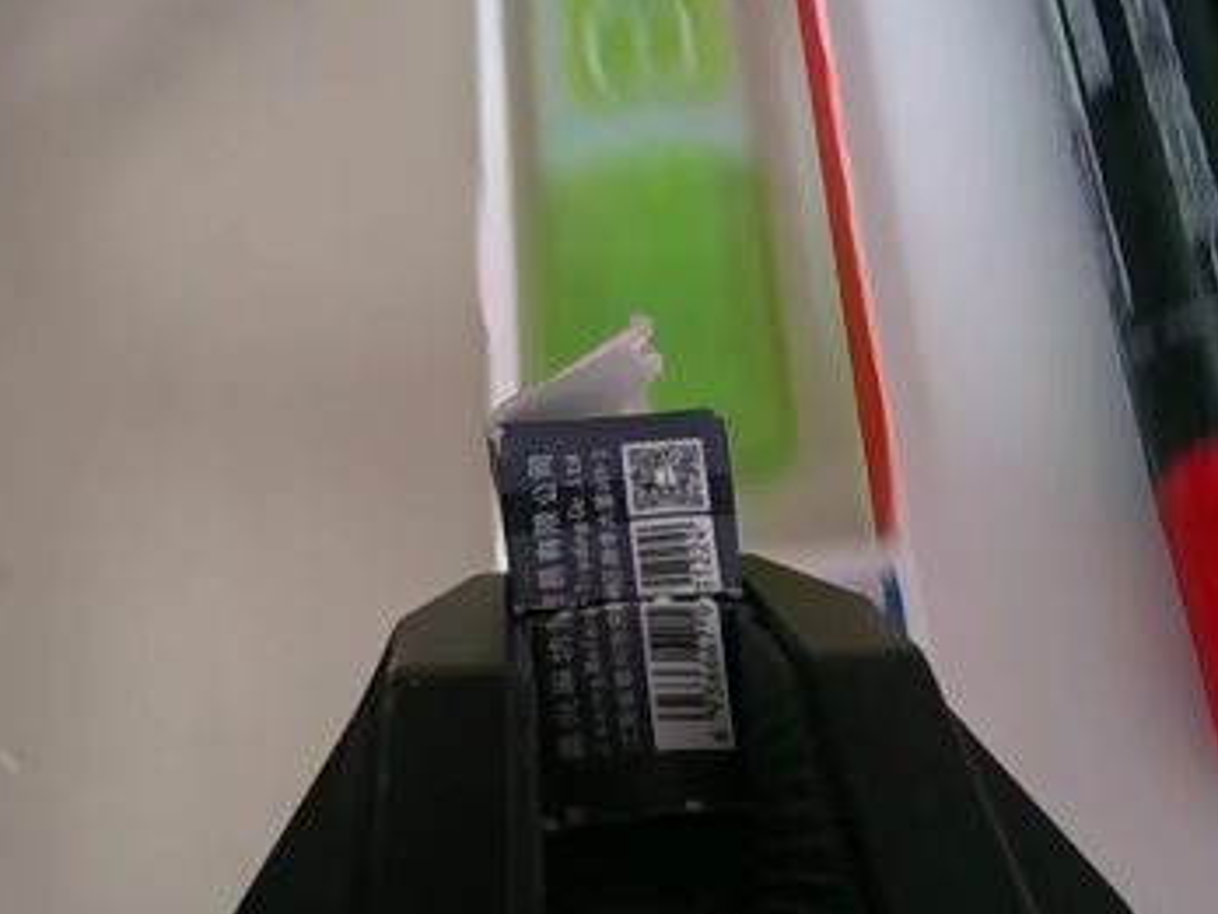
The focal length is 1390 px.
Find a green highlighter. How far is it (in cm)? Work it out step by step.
Location: (645, 187)
Opposite edges: (535, 96), (744, 75)
Size in pixels = √((744 − 535)² + (96 − 75)²) = 210 px
Real size ≈ 2.6 cm
Distance from the camera = focal length × real size ÷ size in pixels = 1390 × 2.6 ÷ 210 = 17.2 cm
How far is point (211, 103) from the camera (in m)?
0.18
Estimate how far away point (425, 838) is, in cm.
6.6
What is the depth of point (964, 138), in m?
0.17
